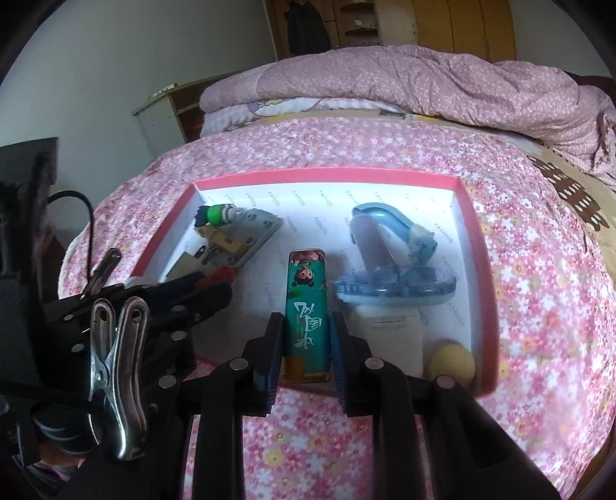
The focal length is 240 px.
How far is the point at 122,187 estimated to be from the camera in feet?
1.249

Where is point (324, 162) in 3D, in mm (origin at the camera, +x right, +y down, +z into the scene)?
(21, -123, 285)

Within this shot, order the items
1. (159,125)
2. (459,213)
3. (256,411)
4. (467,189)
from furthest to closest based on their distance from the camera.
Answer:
1. (159,125)
2. (467,189)
3. (459,213)
4. (256,411)

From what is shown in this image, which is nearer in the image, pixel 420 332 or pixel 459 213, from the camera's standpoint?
pixel 420 332

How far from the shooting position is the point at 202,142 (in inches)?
19.58

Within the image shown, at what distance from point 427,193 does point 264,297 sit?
0.167 meters

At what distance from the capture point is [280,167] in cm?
29.6

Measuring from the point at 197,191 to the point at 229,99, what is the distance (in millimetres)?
657

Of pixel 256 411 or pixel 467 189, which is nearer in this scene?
pixel 256 411

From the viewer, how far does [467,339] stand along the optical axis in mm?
124

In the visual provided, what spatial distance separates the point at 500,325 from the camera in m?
0.121

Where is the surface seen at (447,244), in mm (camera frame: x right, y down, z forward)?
(112, -12, 168)

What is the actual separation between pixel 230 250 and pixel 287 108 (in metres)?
0.660

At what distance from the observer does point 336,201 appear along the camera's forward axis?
0.715 feet

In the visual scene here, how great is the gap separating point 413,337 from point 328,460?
0.294ft

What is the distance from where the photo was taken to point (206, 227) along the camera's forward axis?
21.6 cm

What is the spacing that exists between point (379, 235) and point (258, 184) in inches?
5.58

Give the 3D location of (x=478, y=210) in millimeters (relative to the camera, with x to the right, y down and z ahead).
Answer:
(161, -46, 180)

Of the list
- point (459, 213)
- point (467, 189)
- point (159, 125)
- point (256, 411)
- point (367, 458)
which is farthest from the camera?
point (159, 125)

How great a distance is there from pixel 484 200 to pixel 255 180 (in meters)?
0.236

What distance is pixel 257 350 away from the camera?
8.9cm

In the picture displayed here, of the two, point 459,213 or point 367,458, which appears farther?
point 459,213

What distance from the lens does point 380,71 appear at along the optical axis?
0.493 m
